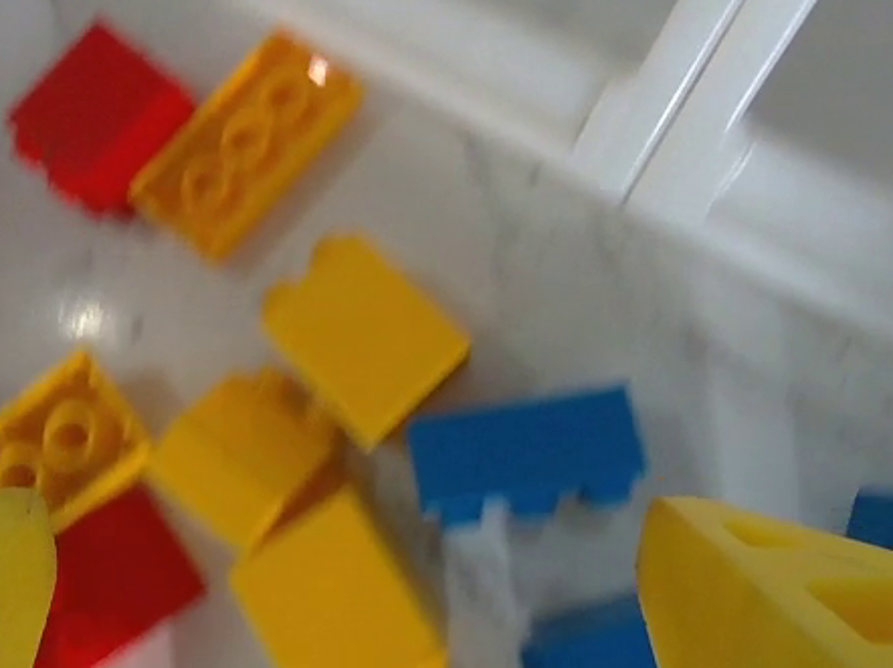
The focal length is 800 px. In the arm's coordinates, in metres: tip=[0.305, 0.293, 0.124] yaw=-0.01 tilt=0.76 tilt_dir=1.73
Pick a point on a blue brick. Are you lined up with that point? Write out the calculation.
Blue brick: at (586, 656)
Where the gripper would land if lowered straight down: (417, 513)
Gap right in the picture: about 0.034 m
Gap up in the picture: about -0.026 m
Picture right, in the arm's axes = (cos(yaw), sin(yaw)) = (cos(-0.01), sin(-0.01)) = (1.000, -0.010)
Picture up, in the arm's axes = (-sin(yaw), cos(yaw)) = (0.010, 1.000)
Move = gap right * picture right + gap up * picture up = 0.034 * (1.000, -0.010) + (-0.026) * (0.010, 1.000) = (0.034, -0.026) m
Goal = tip + move = (0.305, 0.293) + (0.034, -0.026) = (0.339, 0.267) m
Length of the move = sqrt(0.034^2 + (-0.026)^2) = 0.043 m
Lined up (within 0.02 m)? 0.043 >= 0.02, so no
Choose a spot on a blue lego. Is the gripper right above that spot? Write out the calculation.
Blue lego: at (532, 453)
Where the gripper would land if lowered straight down: (417, 513)
Gap right in the picture: about 0.026 m
Gap up in the picture: about 0.013 m
Picture right, in the arm's axes = (cos(yaw), sin(yaw)) = (cos(-0.01), sin(-0.01)) = (1.000, -0.010)
Picture up, in the arm's axes = (-sin(yaw), cos(yaw)) = (0.010, 1.000)
Move = gap right * picture right + gap up * picture up = 0.026 * (1.000, -0.010) + 0.013 * (0.010, 1.000) = (0.026, 0.013) m
Goal = tip + move = (0.305, 0.293) + (0.026, 0.013) = (0.331, 0.306) m
Length of the move = sqrt(0.026^2 + 0.013^2) = 0.029 m
Lined up (within 0.02 m)? 0.029 >= 0.02, so no
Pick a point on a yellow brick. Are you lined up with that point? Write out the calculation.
Yellow brick: at (231, 162)
Where the gripper would land if lowered straight down: (417, 513)
Gap right in the picture: about -0.048 m
Gap up in the picture: about 0.091 m
Picture right, in the arm's axes = (cos(yaw), sin(yaw)) = (cos(-0.01), sin(-0.01)) = (1.000, -0.010)
Picture up, in the arm's axes = (-sin(yaw), cos(yaw)) = (0.010, 1.000)
Move = gap right * picture right + gap up * picture up = -0.048 * (1.000, -0.010) + 0.091 * (0.010, 1.000) = (-0.047, 0.091) m
Goal = tip + move = (0.305, 0.293) + (-0.047, 0.091) = (0.258, 0.384) m
Length of the move = sqrt((-0.047)^2 + 0.091^2) = 0.102 m
Lined up (within 0.02 m)? 0.102 >= 0.02, so no
